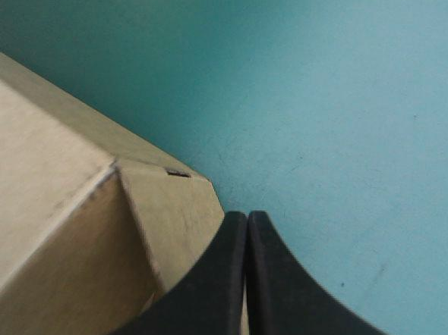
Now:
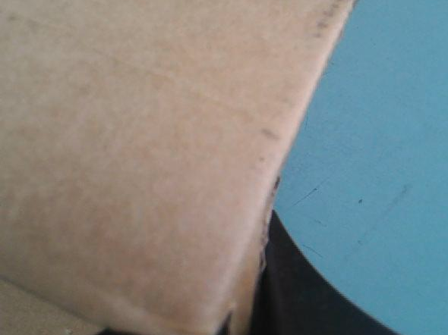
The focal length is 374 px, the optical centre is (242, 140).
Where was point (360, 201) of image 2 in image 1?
[342, 284]
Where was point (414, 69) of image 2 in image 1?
[376, 155]
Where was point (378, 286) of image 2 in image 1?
out of view
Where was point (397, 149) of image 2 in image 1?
[371, 231]
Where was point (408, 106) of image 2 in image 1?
[376, 190]
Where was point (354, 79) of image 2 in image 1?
[323, 172]
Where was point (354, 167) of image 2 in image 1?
[333, 253]
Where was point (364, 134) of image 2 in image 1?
[339, 220]
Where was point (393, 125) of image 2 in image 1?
[364, 209]
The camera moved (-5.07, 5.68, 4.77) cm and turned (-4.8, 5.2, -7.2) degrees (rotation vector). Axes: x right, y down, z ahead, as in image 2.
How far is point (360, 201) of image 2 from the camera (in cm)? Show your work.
Match in image 1: (342, 284)
Lens distortion: small
With the camera's turn undone = (342, 284) rotated by (4.8, -5.2, 7.2) degrees = (288, 256)
Shift in x = 288 − 360 = -72 px
Pixels from centre = 288 − 242 = 46 px
Depth = (focal length × move right − pixels from centre × move ahead) ÷ shift = (374 × (-5.07) − 46 × 4.77) ÷ (-72) = (-1896.18 − 219.42) ÷ (-72) = -2115.6 ÷ (-72) = 29.4 cm
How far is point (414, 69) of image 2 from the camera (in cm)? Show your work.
Match in image 1: (376, 155)
Lens distortion: small
With the camera's turn undone = (376, 155) rotated by (4.8, -5.2, 7.2) degrees = (338, 138)
Shift in x = 338 − 414 = -76 px
Pixels from centre = 338 − 242 = 96 px
Depth = (focal length × move right − pixels from centre × move ahead) ÷ shift = (374 × (-5.07) − 96 × 4.77) ÷ (-76) = (-1896.18 − 457.92) ÷ (-76) = -2354.1 ÷ (-76) = 31.0 cm
